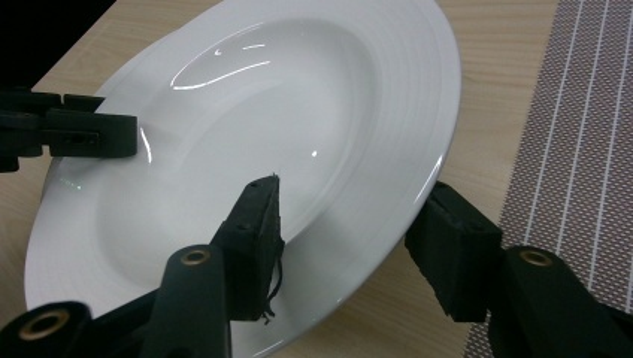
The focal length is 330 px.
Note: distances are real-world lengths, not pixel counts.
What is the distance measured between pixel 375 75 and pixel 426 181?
2.56 inches

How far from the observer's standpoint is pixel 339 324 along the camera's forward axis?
15.9 cm

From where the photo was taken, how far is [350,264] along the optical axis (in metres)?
0.09

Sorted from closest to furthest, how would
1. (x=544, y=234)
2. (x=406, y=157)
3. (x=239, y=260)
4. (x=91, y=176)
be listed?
(x=239, y=260) < (x=406, y=157) < (x=544, y=234) < (x=91, y=176)

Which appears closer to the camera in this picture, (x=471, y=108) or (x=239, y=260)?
(x=239, y=260)

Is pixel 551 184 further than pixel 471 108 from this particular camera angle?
No

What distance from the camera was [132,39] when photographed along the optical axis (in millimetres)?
368

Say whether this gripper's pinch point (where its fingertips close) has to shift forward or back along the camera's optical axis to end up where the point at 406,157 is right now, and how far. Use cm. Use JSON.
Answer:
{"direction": "back", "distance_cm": 1.8}

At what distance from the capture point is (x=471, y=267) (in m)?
0.07

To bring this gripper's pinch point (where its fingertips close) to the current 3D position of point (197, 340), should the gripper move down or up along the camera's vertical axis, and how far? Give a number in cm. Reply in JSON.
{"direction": "down", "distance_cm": 1.8}

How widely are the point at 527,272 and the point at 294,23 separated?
0.572ft

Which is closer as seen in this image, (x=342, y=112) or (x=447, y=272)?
(x=447, y=272)

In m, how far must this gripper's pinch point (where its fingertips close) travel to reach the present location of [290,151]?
0.07

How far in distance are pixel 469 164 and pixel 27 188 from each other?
362mm

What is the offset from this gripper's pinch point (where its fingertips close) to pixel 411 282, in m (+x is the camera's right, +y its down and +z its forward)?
(0.038, 0.044, 0.046)

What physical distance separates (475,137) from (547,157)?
0.04 m

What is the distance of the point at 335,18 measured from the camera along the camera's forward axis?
6.82 inches

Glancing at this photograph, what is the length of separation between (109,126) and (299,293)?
5.81 inches

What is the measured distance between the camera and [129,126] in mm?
177

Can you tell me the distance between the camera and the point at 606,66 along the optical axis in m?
0.18

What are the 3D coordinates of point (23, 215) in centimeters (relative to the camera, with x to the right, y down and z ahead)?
(-24.9, 3.1, 27.4)

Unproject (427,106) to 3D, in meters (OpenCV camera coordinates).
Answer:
(0.034, -0.022, 0.098)

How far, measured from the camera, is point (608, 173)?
155mm

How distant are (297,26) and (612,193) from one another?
0.592 feet

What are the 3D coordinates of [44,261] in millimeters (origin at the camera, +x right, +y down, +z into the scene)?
(-130, 40, 154)

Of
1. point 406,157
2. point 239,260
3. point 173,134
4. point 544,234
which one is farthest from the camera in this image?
point 173,134

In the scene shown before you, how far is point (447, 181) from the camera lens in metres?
0.18
